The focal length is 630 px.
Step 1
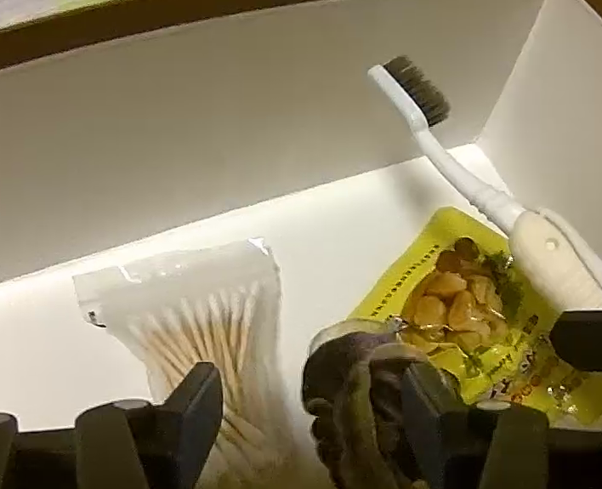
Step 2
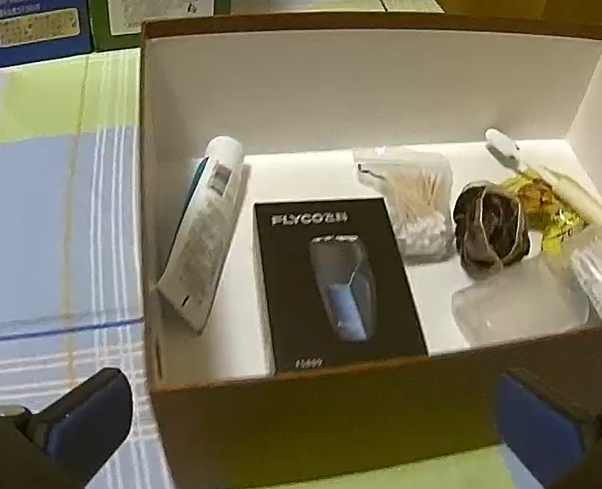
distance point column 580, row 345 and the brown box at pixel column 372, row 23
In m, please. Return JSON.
{"answer_m": 0.243}
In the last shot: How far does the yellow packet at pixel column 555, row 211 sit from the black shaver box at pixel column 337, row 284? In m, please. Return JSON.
{"answer_m": 0.186}
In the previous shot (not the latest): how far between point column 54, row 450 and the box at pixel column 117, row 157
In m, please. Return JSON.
{"answer_m": 0.133}
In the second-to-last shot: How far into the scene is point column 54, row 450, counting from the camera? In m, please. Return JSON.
{"answer_m": 0.089}
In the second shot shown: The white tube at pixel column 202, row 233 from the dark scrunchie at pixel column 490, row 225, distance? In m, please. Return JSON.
{"answer_m": 0.173}
